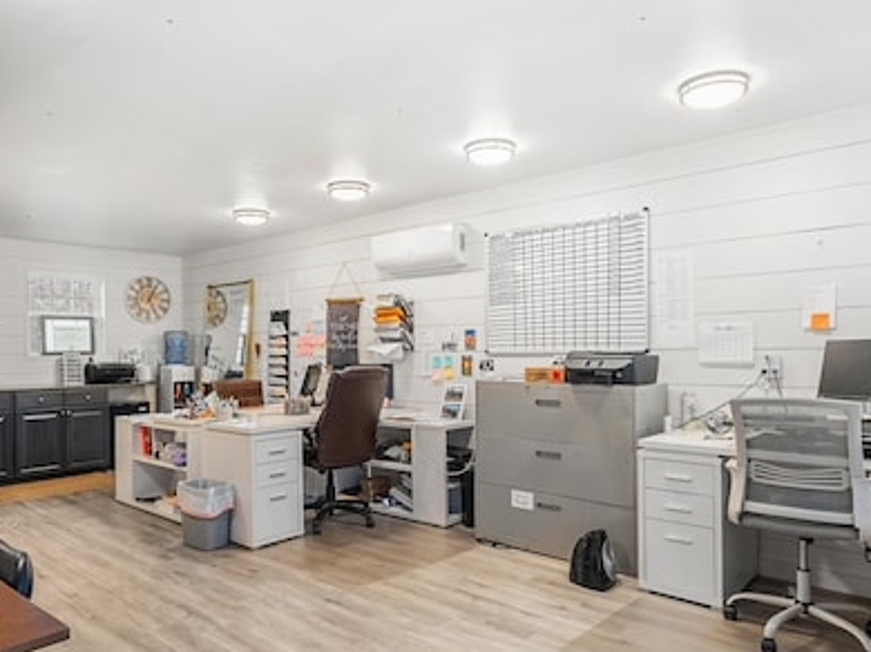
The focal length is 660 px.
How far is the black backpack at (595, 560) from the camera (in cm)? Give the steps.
Endpoints: (595, 529), (595, 591)
Real span ≈ 32.7 cm
Span in the image = 591 - 529 = 62 px
Distance = focal length × real span / span in the image = 660 × 32.7 / 62 = 348.1 cm
